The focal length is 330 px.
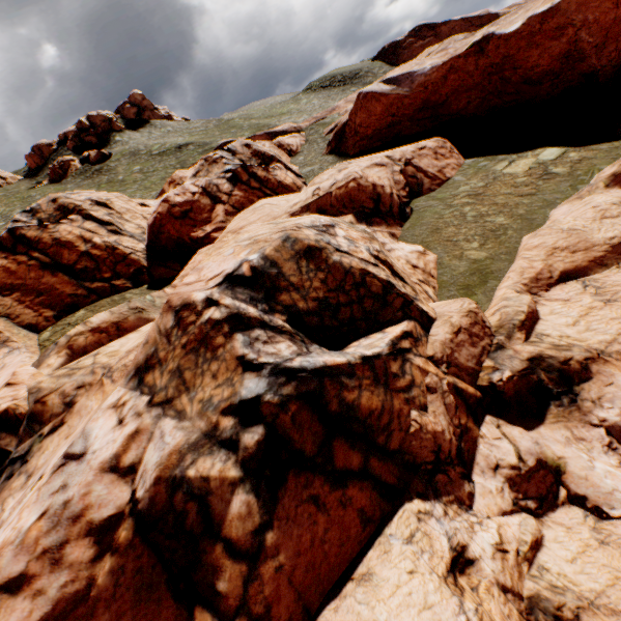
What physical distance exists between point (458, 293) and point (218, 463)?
12941 mm

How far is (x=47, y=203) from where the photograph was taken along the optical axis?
92.2 ft

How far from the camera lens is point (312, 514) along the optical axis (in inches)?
272

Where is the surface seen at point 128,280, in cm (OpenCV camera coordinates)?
(-1361, -227, 2489)

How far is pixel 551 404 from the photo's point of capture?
30.8ft

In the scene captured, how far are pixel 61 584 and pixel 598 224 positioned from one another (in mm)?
19525

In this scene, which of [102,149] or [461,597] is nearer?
[461,597]

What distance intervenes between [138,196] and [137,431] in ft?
145

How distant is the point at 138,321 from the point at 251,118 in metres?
60.9

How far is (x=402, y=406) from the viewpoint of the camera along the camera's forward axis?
8322 millimetres

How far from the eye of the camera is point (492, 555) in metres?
7.19

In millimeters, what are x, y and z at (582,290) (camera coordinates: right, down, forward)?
(9494, -697, 11504)

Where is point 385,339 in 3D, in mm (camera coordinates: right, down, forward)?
(2141, 822, 9468)

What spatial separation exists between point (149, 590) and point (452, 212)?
22372mm

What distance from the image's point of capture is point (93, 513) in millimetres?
6597

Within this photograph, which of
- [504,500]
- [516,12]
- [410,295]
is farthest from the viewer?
[516,12]

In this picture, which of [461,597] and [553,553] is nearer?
[461,597]

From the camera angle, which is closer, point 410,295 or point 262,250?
point 262,250

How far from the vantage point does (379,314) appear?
1015 centimetres

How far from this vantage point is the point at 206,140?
196ft

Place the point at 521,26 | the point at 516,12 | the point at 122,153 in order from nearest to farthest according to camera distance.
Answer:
the point at 521,26, the point at 516,12, the point at 122,153

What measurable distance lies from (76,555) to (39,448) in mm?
8333

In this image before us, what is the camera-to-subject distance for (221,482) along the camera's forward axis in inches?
262
